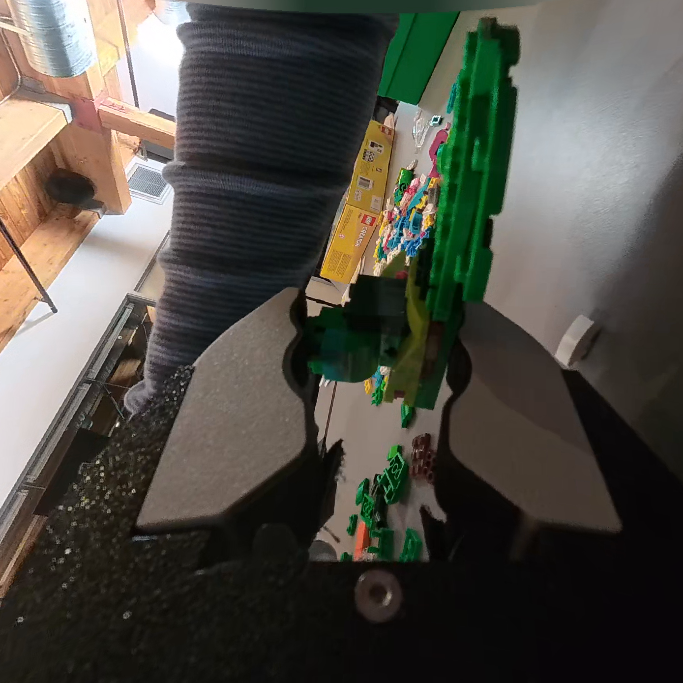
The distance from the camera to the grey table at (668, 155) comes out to 4 in.
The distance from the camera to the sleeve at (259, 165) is 8 in.
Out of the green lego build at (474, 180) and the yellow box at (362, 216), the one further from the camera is the yellow box.
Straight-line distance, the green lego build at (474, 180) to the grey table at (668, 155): 3 in.
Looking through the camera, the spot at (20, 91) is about 136 in away.
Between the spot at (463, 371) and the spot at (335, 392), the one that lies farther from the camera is the spot at (335, 392).
